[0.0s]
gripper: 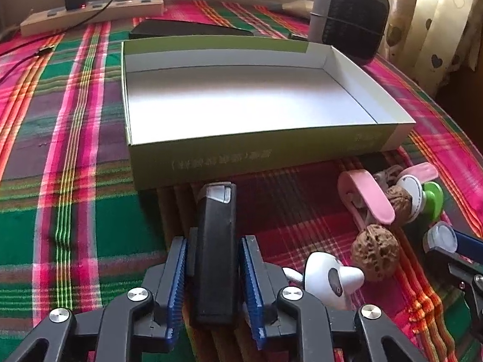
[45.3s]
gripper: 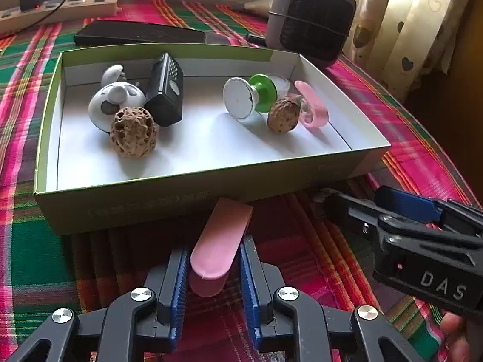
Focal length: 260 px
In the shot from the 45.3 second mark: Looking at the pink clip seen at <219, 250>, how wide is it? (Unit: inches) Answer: 0.7
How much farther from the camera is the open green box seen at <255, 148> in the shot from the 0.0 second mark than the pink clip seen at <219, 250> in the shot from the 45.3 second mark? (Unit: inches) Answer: 1.5
